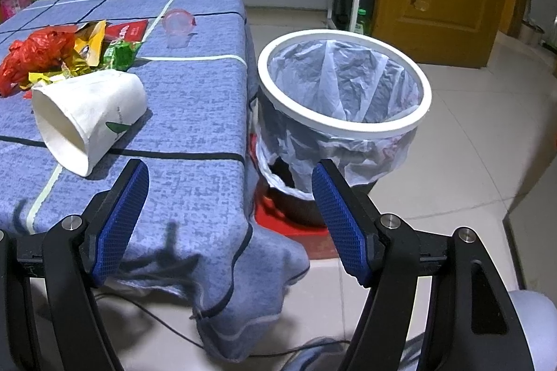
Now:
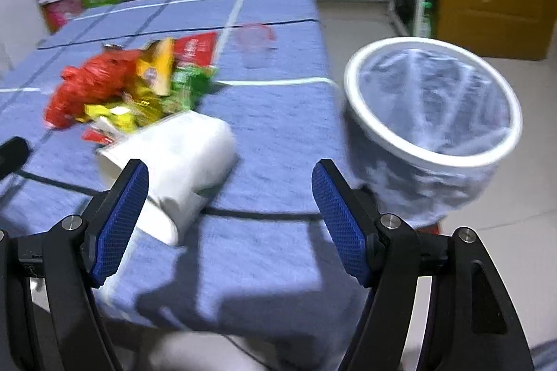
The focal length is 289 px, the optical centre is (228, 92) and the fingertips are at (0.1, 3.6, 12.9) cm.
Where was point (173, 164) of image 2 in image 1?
[90, 100]
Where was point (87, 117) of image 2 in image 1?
[28, 83]
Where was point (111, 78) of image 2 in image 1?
[52, 47]
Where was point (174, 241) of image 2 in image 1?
[88, 173]
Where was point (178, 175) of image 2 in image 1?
[94, 109]
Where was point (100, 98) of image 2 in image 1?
[41, 66]
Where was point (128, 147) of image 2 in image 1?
[54, 88]
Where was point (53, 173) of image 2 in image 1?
out of view
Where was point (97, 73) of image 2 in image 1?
[40, 42]
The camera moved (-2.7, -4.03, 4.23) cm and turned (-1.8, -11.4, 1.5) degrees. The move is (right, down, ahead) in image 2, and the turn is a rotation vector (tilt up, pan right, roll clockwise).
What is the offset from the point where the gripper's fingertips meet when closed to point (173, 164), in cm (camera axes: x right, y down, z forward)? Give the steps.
Same point in image 1: (90, 100)
Lens distortion: noticeable, but triangulation still works here
Without the rotation = (90, 100) rotated by (1.8, 11.4, -1.5) degrees = (155, 93)
Parallax in y = 93 - 164 = -71 px
Pixels from centre = 93 - 92 = 1 px
Depth = (focal length × move down - pixels from centre × move ahead) / parallax = (289 × (-4.03) - 1 × 4.23) / (-71) = (-1164.67 - 4.23) / (-71) = -1168.9 / (-71) = 16.5 cm
Right of the camera ≈ -3.2 cm
Down from the camera ≈ 4.3 cm
From the fingertips = (right, down, depth) - fingertips = (-3.2, 4.3, 16.5) - (0.1, 3.6, 12.9) = (-3.3, 0.7, 3.6) cm
Between the fingers? no
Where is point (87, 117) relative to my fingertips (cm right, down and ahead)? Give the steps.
Same point in image 1: (28, 83)
Lens distortion: noticeable, but triangulation still works here
Without the rotation = (28, 83) rotated by (1.8, 11.4, -1.5) degrees = (103, 79)
Parallax in y = 79 - 117 = -38 px
Pixels from centre = 79 - 92 = -13 px
Depth = (focal length × move down - pixels from centre × move ahead) / parallax = (289 × (-4.03) - (-13) × 4.23) / (-38) = (-1164.67 - (-54.99)) / (-38) = -1109.68 / (-38) = 29.2 cm
Right of the camera ≈ -15.8 cm
Down from the camera ≈ 2.8 cm
From the fingertips = (right, down, depth) - fingertips = (-15.8, 2.8, 29.2) - (0.1, 3.6, 12.9) = (-15.9, -0.8, 16.3) cm
Between the fingers? no
